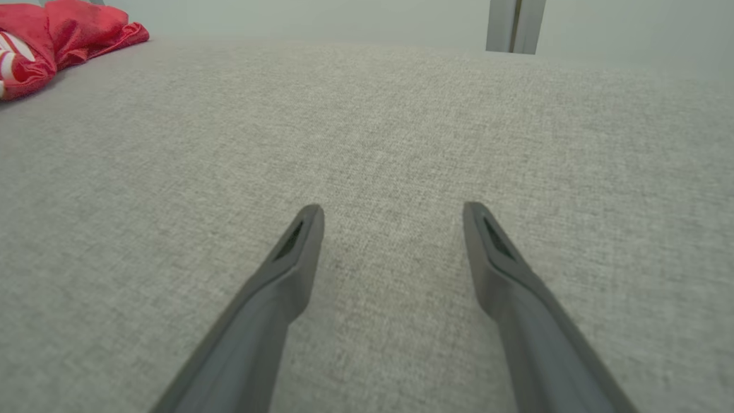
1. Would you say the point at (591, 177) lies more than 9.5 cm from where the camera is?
Yes.
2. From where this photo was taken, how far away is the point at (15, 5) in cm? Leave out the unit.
29.9
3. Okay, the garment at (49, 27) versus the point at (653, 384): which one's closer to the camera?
point at (653, 384)
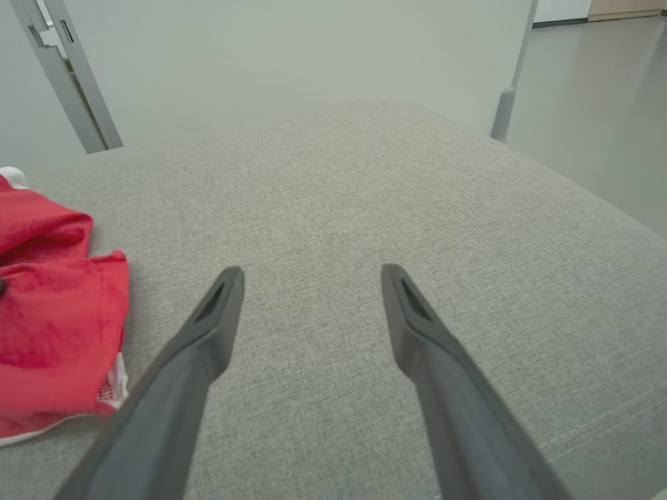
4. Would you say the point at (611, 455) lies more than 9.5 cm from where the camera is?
Yes.
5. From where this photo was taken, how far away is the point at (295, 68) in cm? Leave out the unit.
72.5
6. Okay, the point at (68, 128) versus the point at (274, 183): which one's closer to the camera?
point at (274, 183)
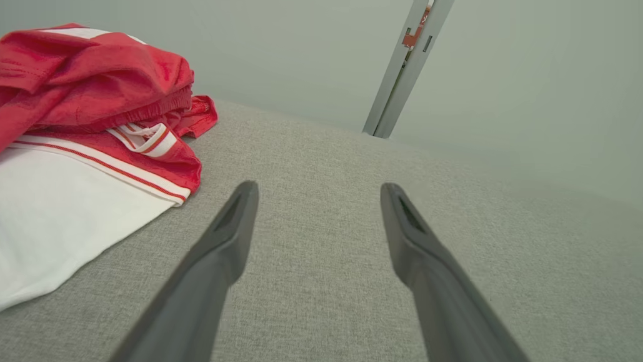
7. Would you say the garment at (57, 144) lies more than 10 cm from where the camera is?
Yes.
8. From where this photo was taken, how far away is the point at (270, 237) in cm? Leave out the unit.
24.7
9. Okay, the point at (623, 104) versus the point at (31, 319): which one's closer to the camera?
point at (31, 319)
